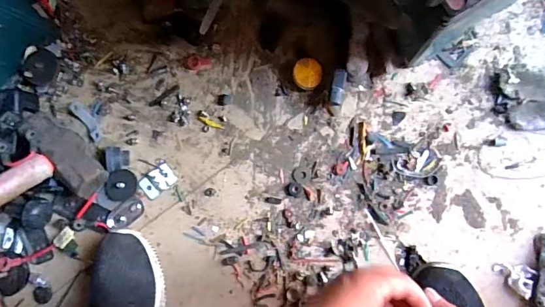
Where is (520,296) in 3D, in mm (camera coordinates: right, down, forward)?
(271, 156, 453)

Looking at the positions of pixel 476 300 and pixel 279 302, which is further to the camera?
pixel 279 302

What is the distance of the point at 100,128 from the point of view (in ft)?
1.733

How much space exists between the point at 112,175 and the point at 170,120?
10.1 cm

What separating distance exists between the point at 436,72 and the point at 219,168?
11.02 inches

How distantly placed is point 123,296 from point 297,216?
212 millimetres

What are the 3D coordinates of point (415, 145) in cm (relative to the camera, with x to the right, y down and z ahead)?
(16.6, -0.9, 47.8)

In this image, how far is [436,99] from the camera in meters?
0.477

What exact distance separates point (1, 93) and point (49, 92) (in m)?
0.052

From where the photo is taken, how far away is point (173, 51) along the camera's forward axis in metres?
0.519

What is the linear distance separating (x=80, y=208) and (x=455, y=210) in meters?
0.456

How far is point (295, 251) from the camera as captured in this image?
496 mm

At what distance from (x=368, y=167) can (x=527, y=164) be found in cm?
17.4

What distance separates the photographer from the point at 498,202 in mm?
468

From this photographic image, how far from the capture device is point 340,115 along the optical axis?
0.491 metres

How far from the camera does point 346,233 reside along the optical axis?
1.601 ft

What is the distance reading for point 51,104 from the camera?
0.538m

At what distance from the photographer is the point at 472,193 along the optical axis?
47.0 centimetres

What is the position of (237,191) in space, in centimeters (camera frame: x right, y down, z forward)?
(-4.3, 4.7, 50.8)

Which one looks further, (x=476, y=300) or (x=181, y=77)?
(x=181, y=77)
